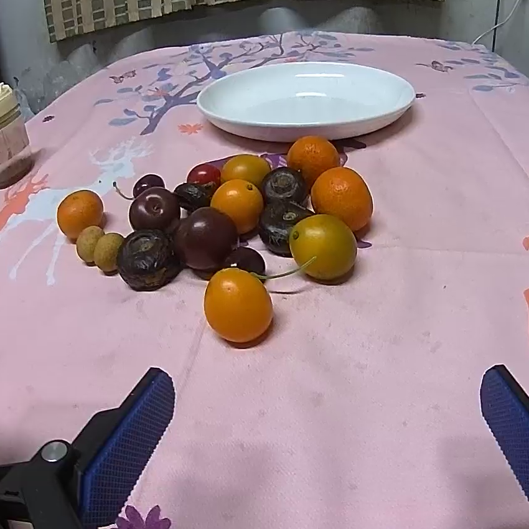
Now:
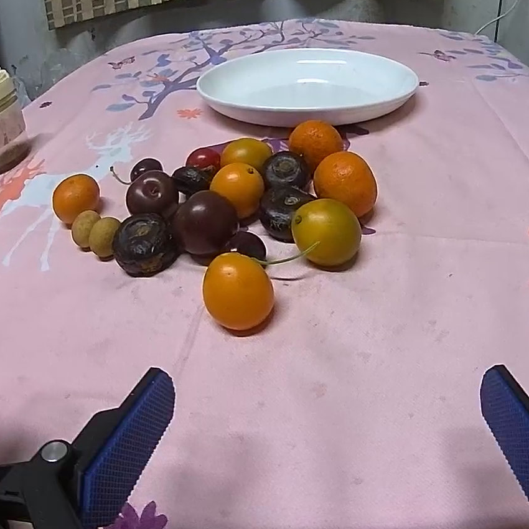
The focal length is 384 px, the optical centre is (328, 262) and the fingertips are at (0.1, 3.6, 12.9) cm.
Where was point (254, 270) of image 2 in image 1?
[254, 284]
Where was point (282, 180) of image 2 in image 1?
[280, 196]
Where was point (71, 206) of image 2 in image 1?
[75, 221]
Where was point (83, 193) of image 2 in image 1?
[87, 209]
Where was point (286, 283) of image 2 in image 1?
[285, 297]
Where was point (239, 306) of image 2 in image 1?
[239, 319]
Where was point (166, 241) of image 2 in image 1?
[168, 257]
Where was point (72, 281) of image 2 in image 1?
[78, 295]
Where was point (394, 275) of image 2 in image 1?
[390, 287]
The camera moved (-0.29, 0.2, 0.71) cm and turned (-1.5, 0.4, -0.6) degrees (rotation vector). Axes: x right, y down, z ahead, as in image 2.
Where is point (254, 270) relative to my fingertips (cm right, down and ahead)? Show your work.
Match in image 1: (254, 284)
Lens distortion: small
Corrected for the turn = (254, 284) rotated by (1.5, -0.4, 0.6) degrees = (251, 273)
Parallax in x = 251 - 254 = -3 px, too small to triangulate
Depth by eye ≈ 18.2 cm
Right of the camera = (x - centre x) · depth / focal length = (254 - 328) · 18.2 / 384 = -3.5 cm
Down from the camera = (y - centre y) · depth / focal length = (270 - 262) · 18.2 / 384 = 0.4 cm
From the fingertips = (right, down, depth) - fingertips = (-3.5, 0.4, 18.2) - (0.1, 3.6, 12.9) = (-3.6, -3.2, 5.3) cm
Between the fingers? no
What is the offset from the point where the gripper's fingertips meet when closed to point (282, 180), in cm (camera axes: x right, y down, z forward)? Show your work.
Match in image 1: (280, 196)
Lens distortion: small
Corrected for the turn = (280, 196) rotated by (1.5, -0.4, 0.6) degrees = (278, 185)
Parallax in y = 185 - 180 = 5 px, too small to triangulate
Depth by eye ≈ 26.6 cm
Right of the camera ≈ -3.3 cm
Down from the camera ≈ -5.8 cm
From the fingertips = (right, down, depth) - fingertips = (-3.3, -5.8, 26.6) - (0.1, 3.6, 12.9) = (-3.4, -9.4, 13.7) cm
Between the fingers? no
